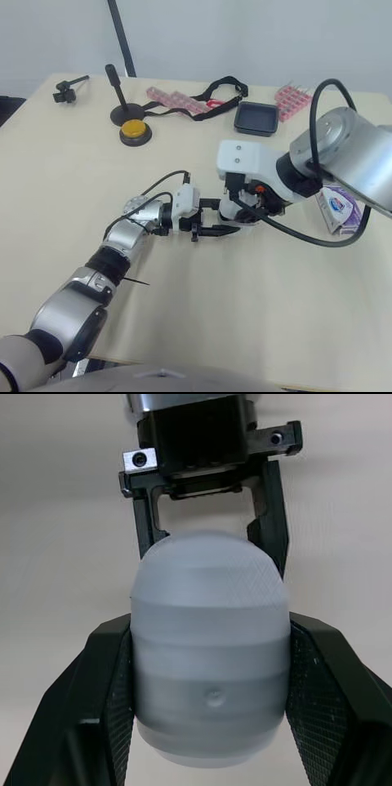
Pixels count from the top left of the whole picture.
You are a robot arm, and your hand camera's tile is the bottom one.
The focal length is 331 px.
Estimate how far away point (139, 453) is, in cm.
14.3
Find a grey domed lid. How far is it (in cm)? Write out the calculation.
Position in the image: (210, 648)
Opposite edges: (133, 654), (289, 643)
Size in pixels = √((289 - 133)² + (654 - 643)²) = 156 px
Actual size ≈ 3.9 cm
Distance = focal length · actual size / size in pixels = 331 · 3.9 / 156 = 8.3 cm
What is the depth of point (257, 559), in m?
0.082
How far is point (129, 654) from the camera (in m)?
0.081
